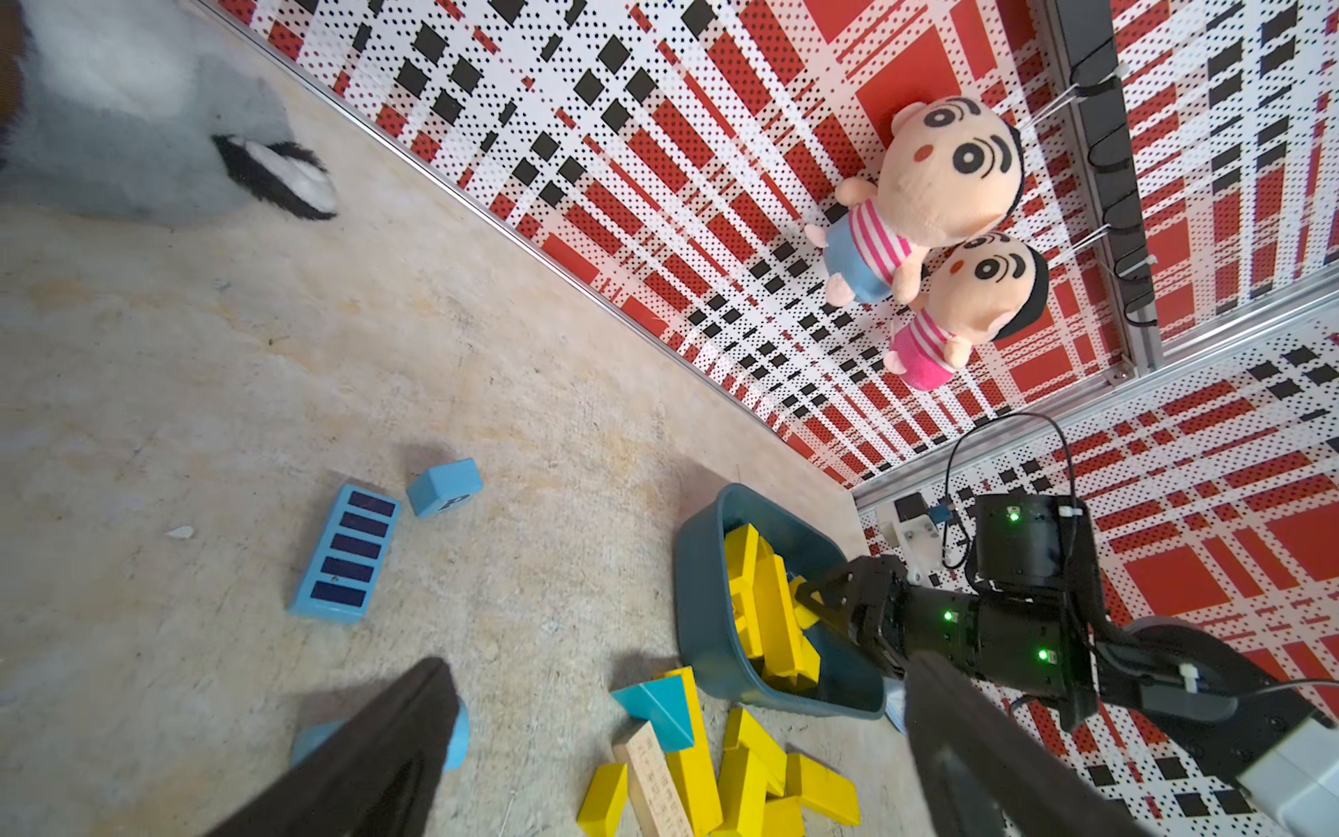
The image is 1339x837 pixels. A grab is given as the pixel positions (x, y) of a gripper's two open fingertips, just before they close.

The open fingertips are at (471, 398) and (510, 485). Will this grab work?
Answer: No

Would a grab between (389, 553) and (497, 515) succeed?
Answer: No

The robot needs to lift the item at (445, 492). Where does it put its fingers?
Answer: [[427, 462], [451, 530]]

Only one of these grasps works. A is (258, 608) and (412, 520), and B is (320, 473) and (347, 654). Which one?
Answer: B

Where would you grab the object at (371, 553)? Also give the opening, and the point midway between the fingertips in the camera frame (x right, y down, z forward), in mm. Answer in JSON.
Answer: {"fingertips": [[287, 542], [398, 571]], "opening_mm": 50, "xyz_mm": [-164, 67, 233]}

